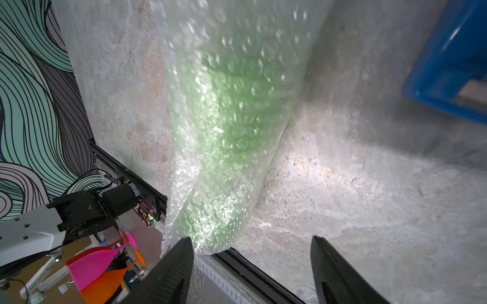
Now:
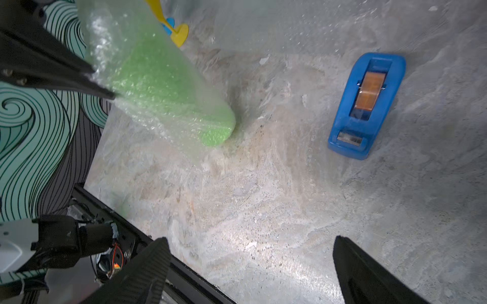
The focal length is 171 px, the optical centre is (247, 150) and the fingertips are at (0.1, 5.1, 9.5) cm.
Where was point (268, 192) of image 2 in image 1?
[281, 169]
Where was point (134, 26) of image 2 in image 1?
out of view
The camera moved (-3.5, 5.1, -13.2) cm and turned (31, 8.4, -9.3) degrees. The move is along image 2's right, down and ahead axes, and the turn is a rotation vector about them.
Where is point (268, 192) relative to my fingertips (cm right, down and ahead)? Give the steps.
Same point in image 1: (281, 169)
Lens distortion: small
Corrected for the turn = (281, 169) rotated by (-31, -8.4, 9.3) degrees = (247, 284)
Parallax in y = 284 - 192 = 92 px
Pixels from centre = 284 - 150 = 134 px
Depth = (focal length * move down - pixels from centre * move ahead) / parallax = (171 * 5.1 - 134 * (-13.2)) / 92 = (872.1 - (-1768.8)) / 92 = 2640.9 / 92 = 28.7 cm
Right of the camera ≈ 3.5 cm
Down from the camera ≈ 6.6 cm
From the fingertips = (right, down, depth) - fingertips = (3.5, 6.6, 28.7) - (0.1, 5.1, 9.5) = (3.4, 1.5, 19.2) cm
If I closed now, would that point be between the fingertips? no
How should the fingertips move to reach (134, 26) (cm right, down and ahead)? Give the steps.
Same point in image 1: out of view, so can't triangulate
Estimated depth ≈ 14.2 cm
Right of the camera ≈ -9.4 cm
Down from the camera ≈ -9.6 cm
From the fingertips = (right, down, depth) - fingertips = (-9.4, -9.6, 14.2) - (0.1, 5.1, 9.5) = (-9.5, -14.7, 4.7) cm
If I closed now, would that point be between the fingertips? no
